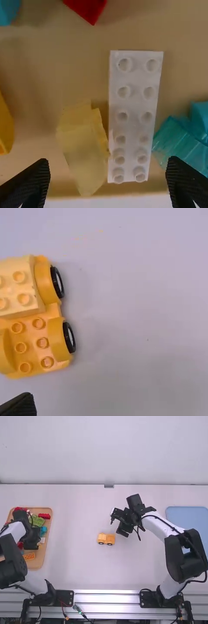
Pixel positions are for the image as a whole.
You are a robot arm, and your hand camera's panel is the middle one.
Q1. Gripper vs the pale yellow block located at (12, 286) in the camera picture: move up or move down to point straight at it?
(A) down (B) up
A1. (B) up

Q2. The gripper needs to line up with the pale yellow block located at (12, 286); what side-to-side move does that take?
(A) 8 cm left (B) 8 cm right
A2. (A) 8 cm left

